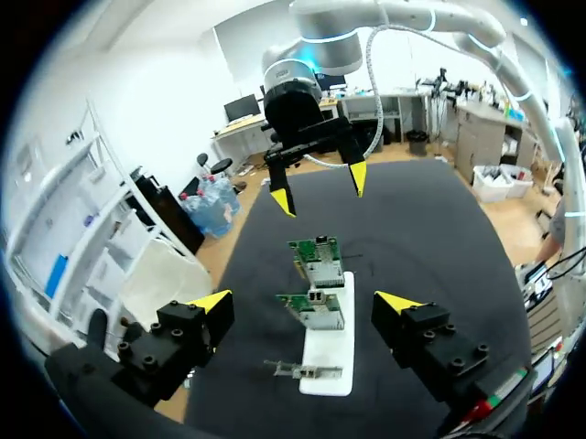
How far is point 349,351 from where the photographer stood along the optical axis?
0.814 feet

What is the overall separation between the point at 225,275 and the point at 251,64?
3.131 meters

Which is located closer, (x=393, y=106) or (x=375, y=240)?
(x=375, y=240)

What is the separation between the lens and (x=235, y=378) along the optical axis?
0.821 feet

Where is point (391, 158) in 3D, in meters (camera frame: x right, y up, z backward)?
(1.049, 0.765, -2.002)

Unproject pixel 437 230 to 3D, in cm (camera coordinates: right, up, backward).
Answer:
(30.5, -1.4, -35.8)

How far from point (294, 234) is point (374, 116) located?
234.4cm

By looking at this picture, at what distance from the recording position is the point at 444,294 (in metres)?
0.259

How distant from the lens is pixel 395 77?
6.055 ft

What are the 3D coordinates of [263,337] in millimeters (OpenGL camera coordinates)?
(-71, -209, -306)

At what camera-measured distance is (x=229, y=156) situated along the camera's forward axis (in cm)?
279.9

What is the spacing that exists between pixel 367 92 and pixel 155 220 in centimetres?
263.4

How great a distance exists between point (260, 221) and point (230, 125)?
8.946 ft

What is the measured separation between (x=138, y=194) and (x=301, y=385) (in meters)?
1.489

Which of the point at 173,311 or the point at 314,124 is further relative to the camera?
the point at 314,124

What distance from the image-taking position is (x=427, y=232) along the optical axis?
0.363 meters

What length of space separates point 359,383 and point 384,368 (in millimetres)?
45

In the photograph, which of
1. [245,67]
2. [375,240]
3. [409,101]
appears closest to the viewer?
[375,240]

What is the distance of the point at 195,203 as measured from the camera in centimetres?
168.4

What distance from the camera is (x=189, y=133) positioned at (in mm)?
2003

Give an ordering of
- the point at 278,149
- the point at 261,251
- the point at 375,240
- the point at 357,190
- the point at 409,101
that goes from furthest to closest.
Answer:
the point at 409,101 > the point at 261,251 > the point at 375,240 > the point at 278,149 > the point at 357,190

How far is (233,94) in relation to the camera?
251.6 cm

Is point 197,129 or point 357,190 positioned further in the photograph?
point 197,129
